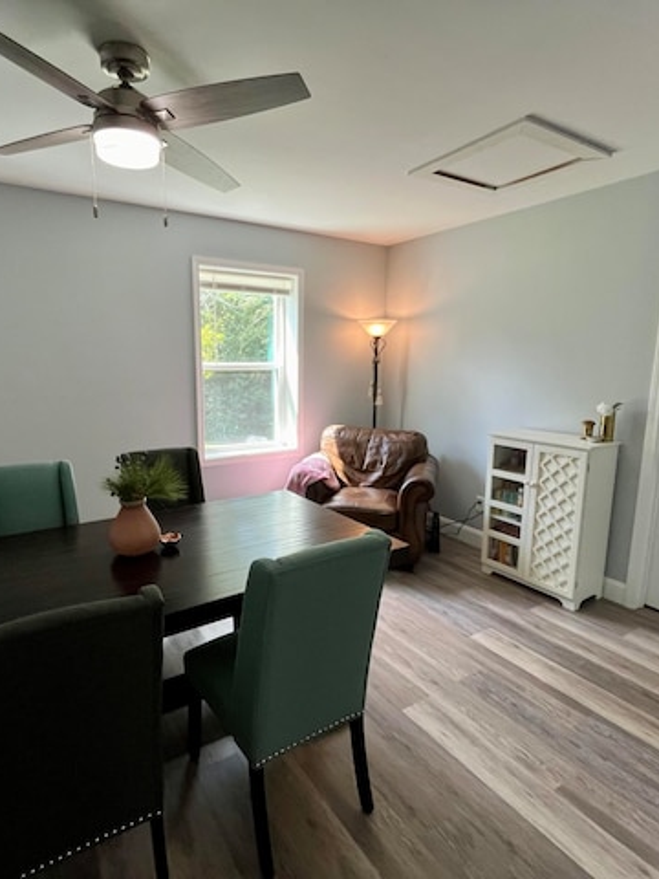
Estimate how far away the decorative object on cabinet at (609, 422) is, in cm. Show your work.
Edges: (606, 403), (605, 442)
Real size ≈ 23.7 cm
Size in pixels = √((606 − 605)² + (442 − 403)²) = 39 px
Focal length ≈ 470 px
Distance = focal length × real size / size in pixels = 470 × 23.7 / 39 = 285.6 cm
